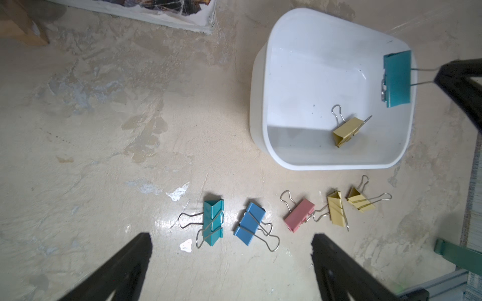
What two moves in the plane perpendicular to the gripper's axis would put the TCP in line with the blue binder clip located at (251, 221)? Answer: right: 0.026 meters; down: 0.107 meters
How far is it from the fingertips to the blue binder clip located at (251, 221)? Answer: 0.152 meters
